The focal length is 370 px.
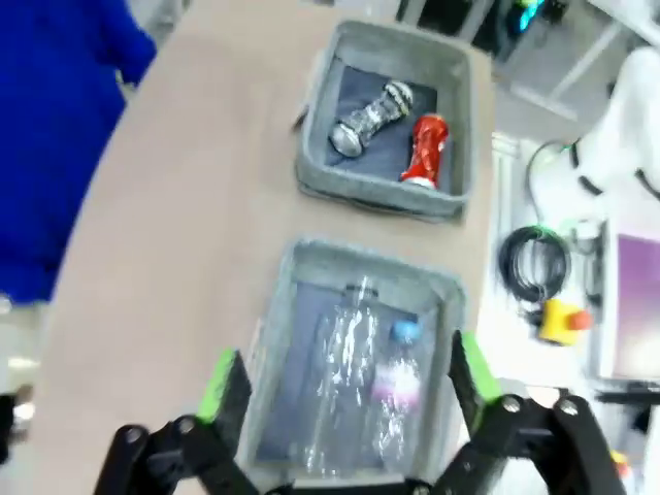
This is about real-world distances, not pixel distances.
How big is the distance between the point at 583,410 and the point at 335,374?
0.387m

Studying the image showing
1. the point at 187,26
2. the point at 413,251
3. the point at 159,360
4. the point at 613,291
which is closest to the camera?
the point at 159,360

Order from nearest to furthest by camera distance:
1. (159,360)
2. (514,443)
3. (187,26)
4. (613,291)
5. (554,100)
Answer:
(514,443)
(159,360)
(187,26)
(613,291)
(554,100)

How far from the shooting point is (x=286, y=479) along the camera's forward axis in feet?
1.227

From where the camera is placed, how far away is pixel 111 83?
1.628 ft

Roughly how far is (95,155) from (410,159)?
0.503m

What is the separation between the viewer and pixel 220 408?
105 millimetres

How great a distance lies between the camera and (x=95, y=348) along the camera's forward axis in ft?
1.363

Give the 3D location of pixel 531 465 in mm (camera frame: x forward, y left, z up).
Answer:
(571, -389, -411)

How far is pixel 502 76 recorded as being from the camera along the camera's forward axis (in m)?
1.612

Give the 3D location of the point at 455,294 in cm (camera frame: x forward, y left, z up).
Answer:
(43.7, -15.1, -4.9)

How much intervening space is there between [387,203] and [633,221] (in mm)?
640

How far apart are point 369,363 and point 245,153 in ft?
1.098

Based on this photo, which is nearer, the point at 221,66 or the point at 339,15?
the point at 221,66

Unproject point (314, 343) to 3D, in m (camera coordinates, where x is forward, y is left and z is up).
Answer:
(0.454, 0.022, -0.111)

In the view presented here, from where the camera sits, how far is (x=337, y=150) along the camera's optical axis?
51.2cm

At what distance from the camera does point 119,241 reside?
459 mm

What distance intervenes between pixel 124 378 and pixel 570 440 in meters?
0.484

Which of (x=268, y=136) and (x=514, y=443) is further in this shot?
(x=268, y=136)

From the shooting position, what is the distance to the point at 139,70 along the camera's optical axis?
543 mm

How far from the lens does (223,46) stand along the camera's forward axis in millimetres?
562

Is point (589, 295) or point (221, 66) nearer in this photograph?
point (221, 66)

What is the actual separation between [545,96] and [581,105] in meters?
0.252
